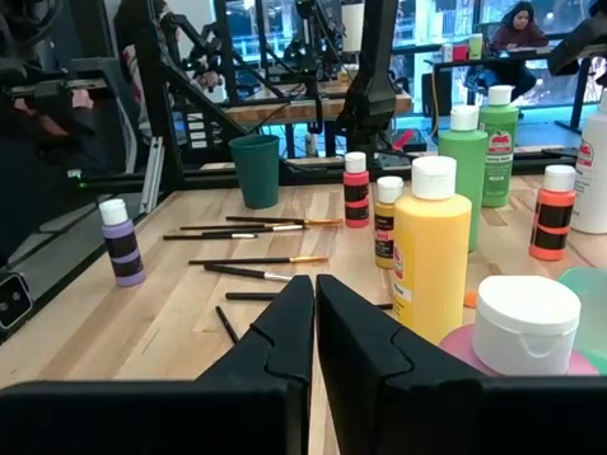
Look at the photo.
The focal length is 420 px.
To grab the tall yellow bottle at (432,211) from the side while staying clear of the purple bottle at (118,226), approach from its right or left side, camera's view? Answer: right
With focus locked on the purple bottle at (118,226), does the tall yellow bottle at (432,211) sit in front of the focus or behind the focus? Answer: in front of the focus
